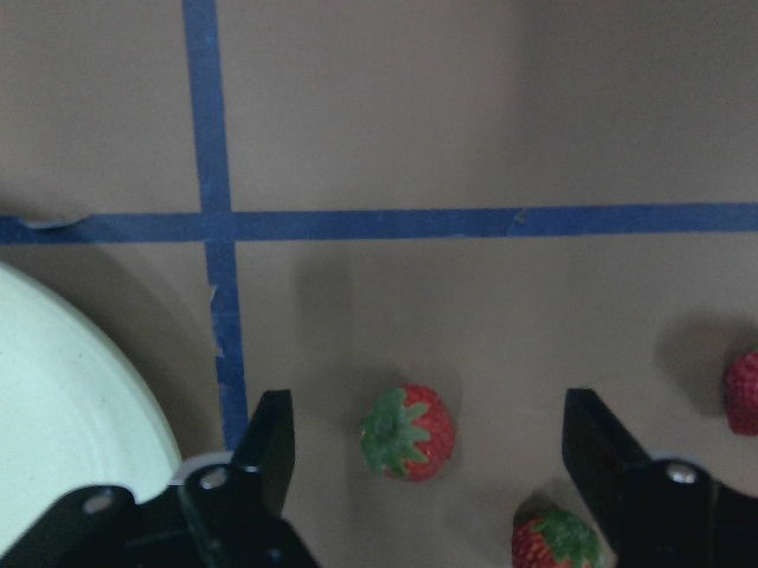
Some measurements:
side shift to align with the plate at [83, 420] = left: 11.7 centimeters
side shift to align with the small red strawberry at [740, 379] = right: 10.9 centimeters
up-down alignment to the plate, tool frame = down: 1.6 centimeters
fingertips to the small red strawberry at [740, 379] along approach axis = 3.3 centimeters
the plate camera range = 19.1 centimeters
